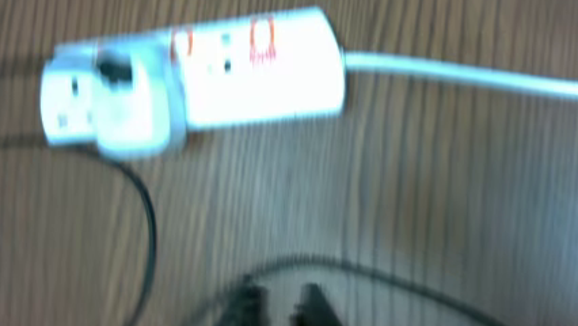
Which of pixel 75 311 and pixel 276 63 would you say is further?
pixel 75 311

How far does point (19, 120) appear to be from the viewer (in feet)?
1.09

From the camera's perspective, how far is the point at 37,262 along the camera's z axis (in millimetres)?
330

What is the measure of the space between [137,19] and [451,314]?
29.2cm

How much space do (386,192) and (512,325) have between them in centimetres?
11.1

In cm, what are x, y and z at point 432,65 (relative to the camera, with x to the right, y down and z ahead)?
(9.1, -6.2, 27.8)

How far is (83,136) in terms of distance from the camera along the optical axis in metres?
0.30

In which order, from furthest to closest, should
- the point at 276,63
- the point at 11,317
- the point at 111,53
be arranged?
the point at 11,317 → the point at 276,63 → the point at 111,53

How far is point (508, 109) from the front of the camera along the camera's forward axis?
27.1 centimetres

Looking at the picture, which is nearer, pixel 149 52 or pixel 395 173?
pixel 149 52

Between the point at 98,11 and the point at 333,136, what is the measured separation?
0.20 meters

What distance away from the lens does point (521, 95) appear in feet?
0.89

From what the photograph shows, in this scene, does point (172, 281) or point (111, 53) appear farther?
point (172, 281)

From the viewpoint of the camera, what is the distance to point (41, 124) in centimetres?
32.9

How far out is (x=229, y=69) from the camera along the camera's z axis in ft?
0.90

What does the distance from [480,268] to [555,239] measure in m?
0.05

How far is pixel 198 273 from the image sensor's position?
12.15 inches

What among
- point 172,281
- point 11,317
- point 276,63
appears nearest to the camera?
point 276,63

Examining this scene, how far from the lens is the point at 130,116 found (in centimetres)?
25.7

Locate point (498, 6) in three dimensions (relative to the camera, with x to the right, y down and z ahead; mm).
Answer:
(132, -99, 271)

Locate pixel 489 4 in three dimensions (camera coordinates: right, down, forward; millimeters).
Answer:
(126, -100, 272)

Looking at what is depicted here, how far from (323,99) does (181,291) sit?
166 millimetres

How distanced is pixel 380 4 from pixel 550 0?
4.06 inches
